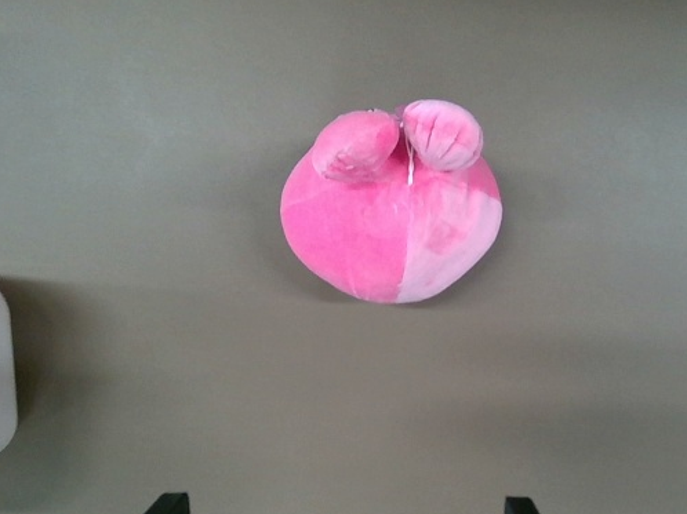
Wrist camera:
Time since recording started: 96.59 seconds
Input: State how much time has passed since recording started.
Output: 96.59 seconds have passed since recording started.
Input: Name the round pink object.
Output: A plush toy
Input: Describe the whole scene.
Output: A round pink plush toy with two rounded parts sticking out at the top lies on a plain grey surface. Part of a white object with rounded corners shows at the left edge, and two black tips, likely the gripper's, show at the bottom.
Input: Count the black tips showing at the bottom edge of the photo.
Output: There are two black tips at the bottom edge.
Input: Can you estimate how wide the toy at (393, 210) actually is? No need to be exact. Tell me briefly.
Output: Roughly 18 centimeters.
